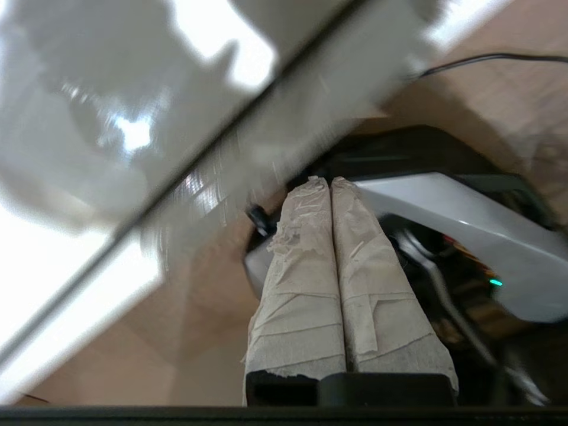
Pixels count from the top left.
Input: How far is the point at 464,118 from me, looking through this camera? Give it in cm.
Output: approximately 73.5 centimetres
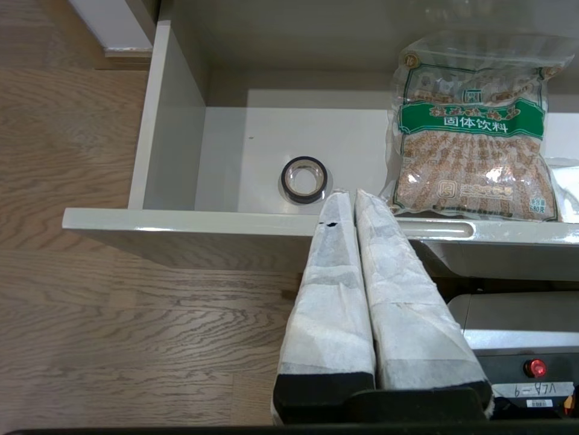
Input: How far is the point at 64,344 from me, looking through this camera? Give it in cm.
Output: approximately 91.5 centimetres
